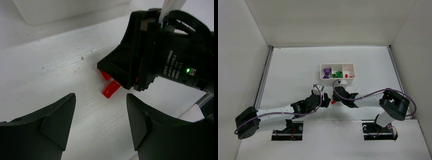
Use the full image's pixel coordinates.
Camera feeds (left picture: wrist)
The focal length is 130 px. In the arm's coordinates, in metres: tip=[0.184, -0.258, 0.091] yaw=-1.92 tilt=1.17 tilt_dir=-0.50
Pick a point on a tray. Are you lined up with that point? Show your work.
Tray: at (67, 11)
Going straight down, the gripper lands at: (87, 103)
Error right in the image ≈ -0.046 m
Error up in the image ≈ 0.153 m
Image right, in the arm's axes = (cos(yaw), sin(yaw)) = (cos(-1.92), sin(-1.92)) = (-0.342, -0.940)
Image up, in the arm's axes = (-sin(yaw), cos(yaw)) = (0.940, -0.342)
Move = error right * image right + error up * image up = -0.046 * (-0.342, -0.940) + 0.153 * (0.940, -0.342) = (0.160, -0.009) m
Target = tip + move = (0.184, -0.258) + (0.160, -0.009) = (0.344, -0.267) m
Distance to move = sqrt(0.160^2 + (-0.009)^2) = 0.160 m
Lined up (within 0.02 m)? 0.160 >= 0.02, so no
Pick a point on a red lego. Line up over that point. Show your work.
Red lego: at (110, 89)
Going straight down, the gripper lands at: (87, 103)
Error right in the image ≈ 0.041 m
Error up in the image ≈ 0.025 m
Image right, in the arm's axes = (cos(yaw), sin(yaw)) = (cos(-1.92), sin(-1.92)) = (-0.342, -0.940)
Image up, in the arm's axes = (-sin(yaw), cos(yaw)) = (0.940, -0.342)
Move = error right * image right + error up * image up = 0.041 * (-0.342, -0.940) + 0.025 * (0.940, -0.342) = (0.009, -0.047) m
Target = tip + move = (0.184, -0.258) + (0.009, -0.047) = (0.193, -0.305) m
Distance to move = sqrt(0.009^2 + (-0.047)^2) = 0.048 m
Lined up before moving (within 0.02 m)? 0.048 >= 0.02, so no
